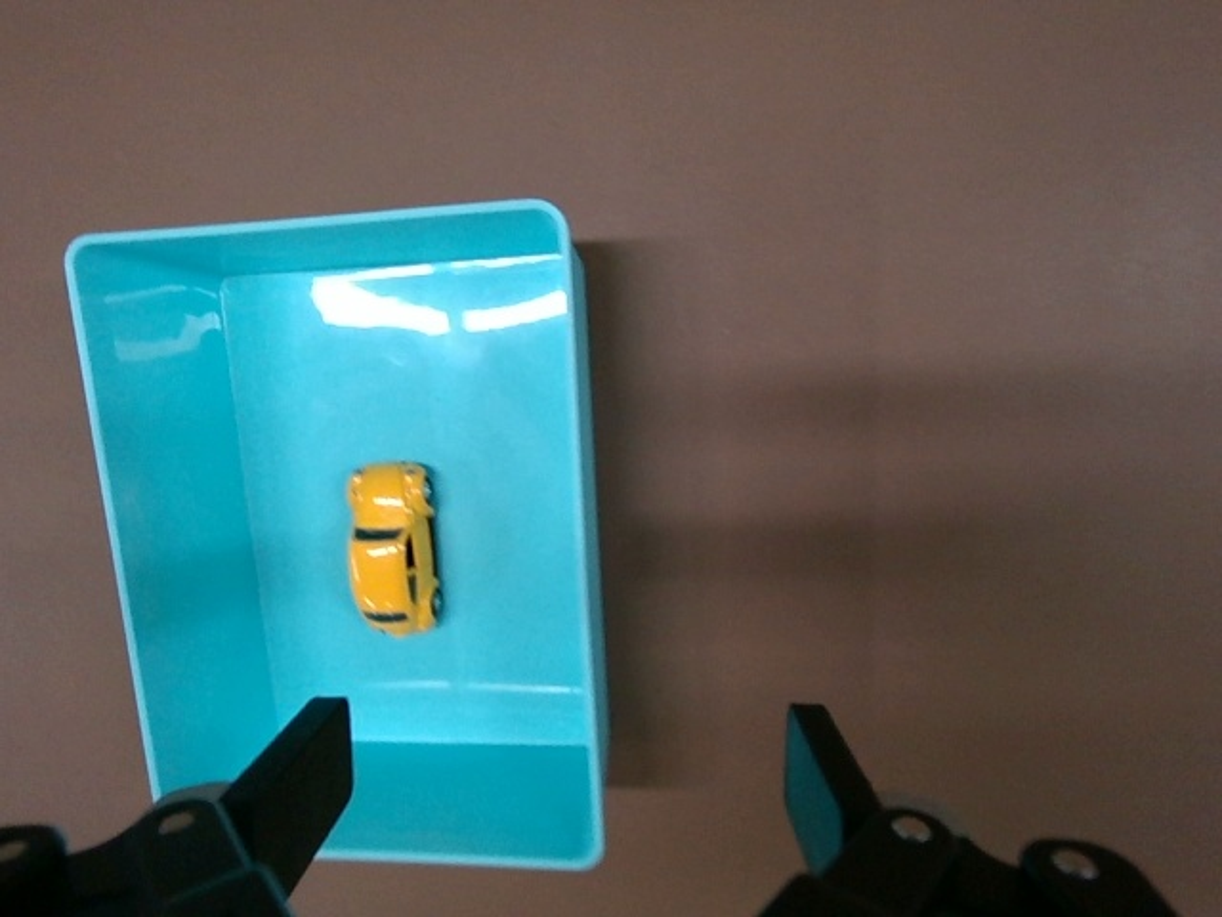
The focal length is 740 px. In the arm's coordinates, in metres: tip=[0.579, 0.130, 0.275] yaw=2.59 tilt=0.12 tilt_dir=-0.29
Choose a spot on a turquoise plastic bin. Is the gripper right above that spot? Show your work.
Turquoise plastic bin: pixel (264, 358)
Spot straight below the gripper: (654, 517)
Gap right in the picture ≈ -0.234 m
Gap up in the picture ≈ 0.098 m
Picture right, in the arm's axes = (cos(yaw), sin(yaw)) = (cos(2.59), sin(2.59)) = (-0.852, 0.524)
Picture up, in the arm's axes = (-sin(yaw), cos(yaw)) = (-0.524, -0.852)
Move = gap right · picture right + gap up · picture up = -0.234 · (-0.852, 0.524) + 0.098 · (-0.524, -0.852) = (0.148, -0.206) m
Target = tip + move = (0.579, 0.130) + (0.148, -0.206) = (0.727, -0.076) m
Distance to move = √(0.148² + (-0.206)²) = 0.254 m
Lined up (within 0.02 m)? 0.254 ≥ 0.02, so no
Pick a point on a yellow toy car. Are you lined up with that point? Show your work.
Yellow toy car: pixel (392, 574)
Spot straight below the gripper: (654, 517)
Gap right in the picture ≈ -0.143 m
Gap up in the picture ≈ -0.025 m
Picture right, in the arm's axes = (cos(yaw), sin(yaw)) = (cos(2.59), sin(2.59)) = (-0.852, 0.524)
Picture up, in the arm's axes = (-sin(yaw), cos(yaw)) = (-0.524, -0.852)
Move = gap right · picture right + gap up · picture up = -0.143 · (-0.852, 0.524) + (-0.025) · (-0.524, -0.852) = (0.135, -0.054) m
Target = tip + move = (0.579, 0.130) + (0.135, -0.054) = (0.714, 0.076) m
Distance to move = √(0.135² + (-0.054)²) = 0.145 m
Lined up (within 0.02 m)? 0.145 ≥ 0.02, so no
